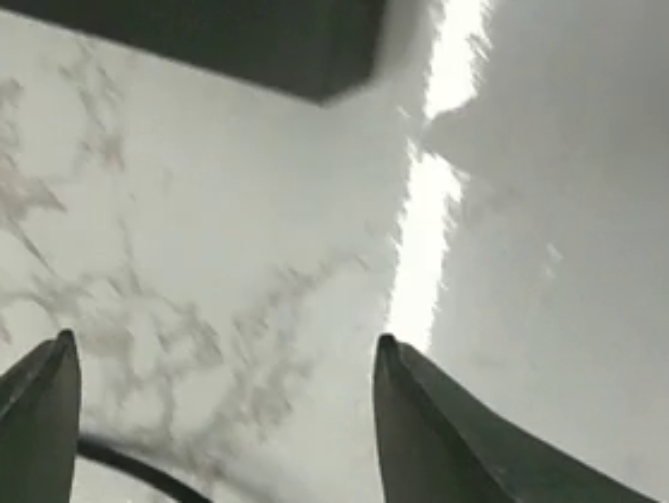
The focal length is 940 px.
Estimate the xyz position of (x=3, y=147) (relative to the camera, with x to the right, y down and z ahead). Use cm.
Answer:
(-9.4, -3.0, 25.7)

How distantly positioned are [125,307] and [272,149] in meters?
0.069

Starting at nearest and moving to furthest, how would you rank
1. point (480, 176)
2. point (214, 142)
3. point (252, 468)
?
point (480, 176)
point (214, 142)
point (252, 468)

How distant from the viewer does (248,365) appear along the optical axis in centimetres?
24.3

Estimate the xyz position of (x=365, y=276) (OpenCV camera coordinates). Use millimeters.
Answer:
(7, 6, 220)

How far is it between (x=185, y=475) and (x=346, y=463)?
5.3 centimetres

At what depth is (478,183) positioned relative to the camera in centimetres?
20.1

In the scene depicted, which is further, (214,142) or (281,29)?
(214,142)

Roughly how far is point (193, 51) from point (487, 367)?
95 mm

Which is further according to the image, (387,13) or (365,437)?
(365,437)

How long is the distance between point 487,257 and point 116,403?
12.3 centimetres

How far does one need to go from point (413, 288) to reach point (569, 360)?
37 mm

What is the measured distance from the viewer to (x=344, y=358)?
230 millimetres

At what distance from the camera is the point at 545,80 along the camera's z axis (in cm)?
18.8

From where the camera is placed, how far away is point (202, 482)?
10.39 inches

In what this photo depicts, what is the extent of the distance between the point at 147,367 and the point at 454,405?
15.9 centimetres

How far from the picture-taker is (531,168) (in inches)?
7.68

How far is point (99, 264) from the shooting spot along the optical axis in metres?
0.255

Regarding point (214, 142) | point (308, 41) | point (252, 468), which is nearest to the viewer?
point (308, 41)

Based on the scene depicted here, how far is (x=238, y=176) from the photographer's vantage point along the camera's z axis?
226mm

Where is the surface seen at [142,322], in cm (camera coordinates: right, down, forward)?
(-5.3, 1.9, 25.5)

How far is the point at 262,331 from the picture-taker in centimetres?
23.8

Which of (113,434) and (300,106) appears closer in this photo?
(300,106)
